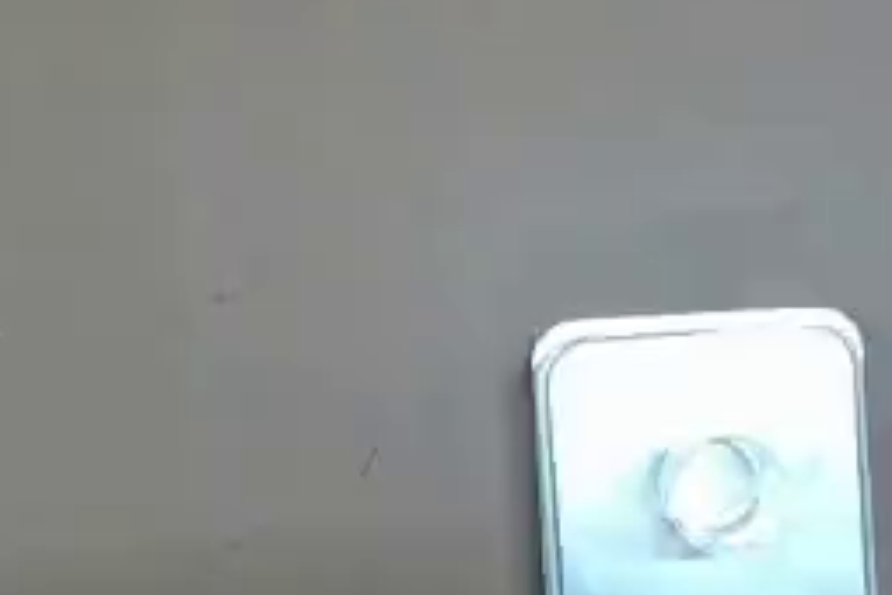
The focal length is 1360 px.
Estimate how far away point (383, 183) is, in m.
0.61
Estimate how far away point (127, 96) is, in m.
0.61
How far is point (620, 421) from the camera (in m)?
0.59
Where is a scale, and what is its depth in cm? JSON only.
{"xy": [704, 467], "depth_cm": 58.9}
